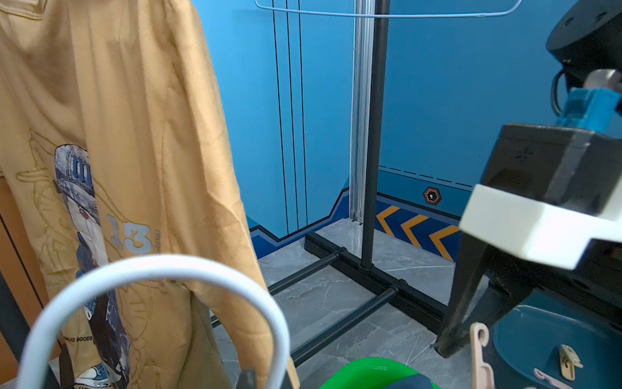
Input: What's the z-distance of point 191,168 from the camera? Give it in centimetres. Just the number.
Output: 17.5
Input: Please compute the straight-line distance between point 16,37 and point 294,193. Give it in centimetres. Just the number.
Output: 64.1
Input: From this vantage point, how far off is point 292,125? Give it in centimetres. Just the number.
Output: 76.8
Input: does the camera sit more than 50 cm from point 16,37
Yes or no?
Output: no
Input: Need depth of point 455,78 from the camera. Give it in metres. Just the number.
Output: 0.730
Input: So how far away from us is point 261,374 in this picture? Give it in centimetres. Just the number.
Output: 16.3
